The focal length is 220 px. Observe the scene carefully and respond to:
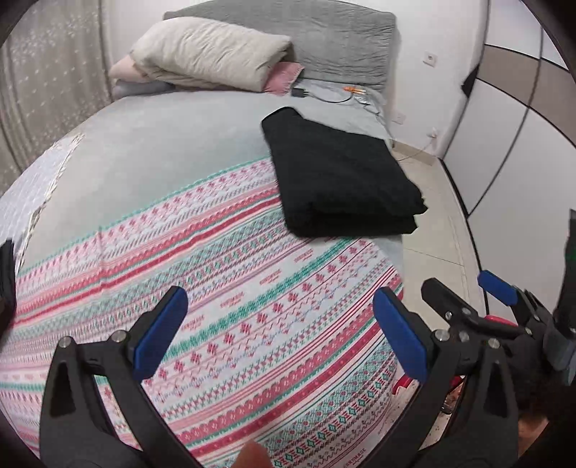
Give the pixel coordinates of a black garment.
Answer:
[338,176]

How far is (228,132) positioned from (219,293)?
44.9 centimetres

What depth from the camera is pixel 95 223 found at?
0.266 meters

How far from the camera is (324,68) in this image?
1.020 meters

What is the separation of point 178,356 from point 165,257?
0.121 metres

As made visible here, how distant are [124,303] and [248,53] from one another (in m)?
1.112

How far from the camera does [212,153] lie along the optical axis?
1.421 ft

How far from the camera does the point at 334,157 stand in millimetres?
405

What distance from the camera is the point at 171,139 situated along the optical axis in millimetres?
491

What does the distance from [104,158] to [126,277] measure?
17.28 inches

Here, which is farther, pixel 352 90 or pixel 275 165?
pixel 352 90

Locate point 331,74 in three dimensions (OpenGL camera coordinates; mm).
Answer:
(294, 914, -1037)

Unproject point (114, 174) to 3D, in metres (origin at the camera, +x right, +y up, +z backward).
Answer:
(-0.362, 0.122, -0.371)

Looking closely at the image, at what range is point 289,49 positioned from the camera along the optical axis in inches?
38.14

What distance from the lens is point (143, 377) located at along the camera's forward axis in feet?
0.185

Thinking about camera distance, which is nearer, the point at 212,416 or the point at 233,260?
the point at 212,416

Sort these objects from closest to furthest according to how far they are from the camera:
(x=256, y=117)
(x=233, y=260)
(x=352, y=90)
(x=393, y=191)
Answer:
(x=233, y=260) < (x=393, y=191) < (x=256, y=117) < (x=352, y=90)

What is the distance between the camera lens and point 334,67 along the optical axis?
100.5 centimetres
